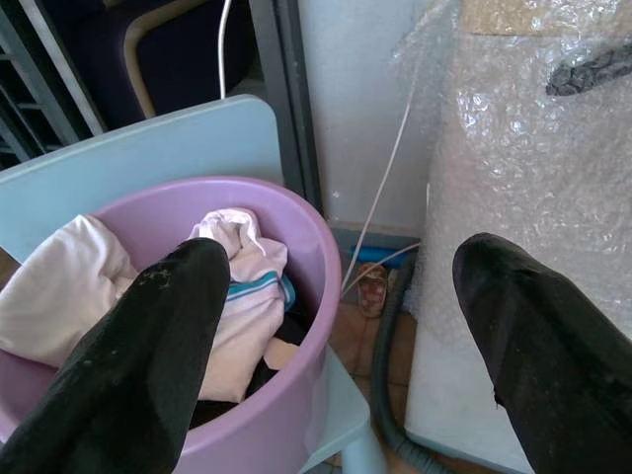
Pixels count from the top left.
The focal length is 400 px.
The range from the camera to the point at [136, 251] is 19 inches.
The camera's distance to the point at [498, 375] comes out to 3 inches.
In camera coordinates, the point at [549, 446] has a depth of 3 inches.
Seen from the camera, the point at [524, 47] lies at a depth of 9 inches.
The point at [544, 338] has a depth from the camera of 3 inches.
